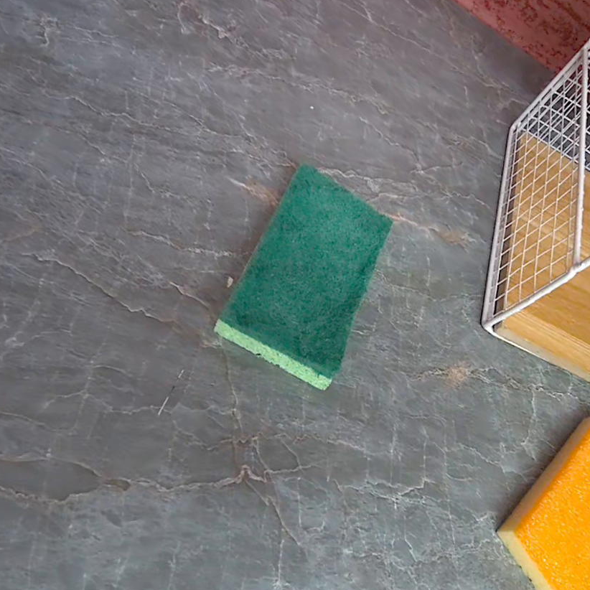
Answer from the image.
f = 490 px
Looking from the camera, where would a wedge on the dark green sponge @ 301,288 stop it from drifting sideways into the orange sponge @ 574,533, right or left?
right

If you covered the half of the photo that doesn't show the orange sponge @ 574,533, which half would stay visible, left or right?
right

